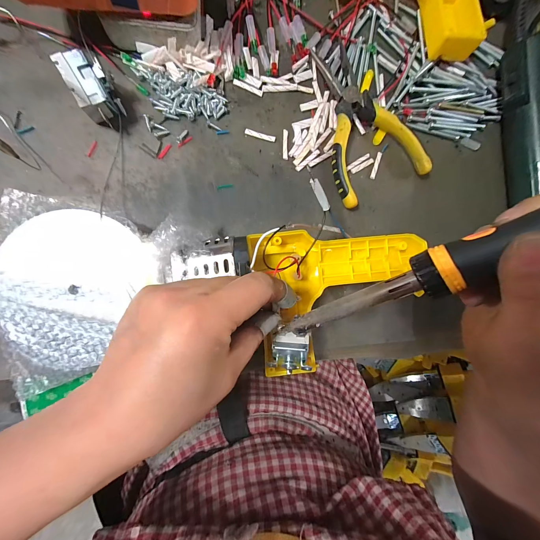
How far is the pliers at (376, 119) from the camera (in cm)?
23.9
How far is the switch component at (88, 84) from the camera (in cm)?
19.7
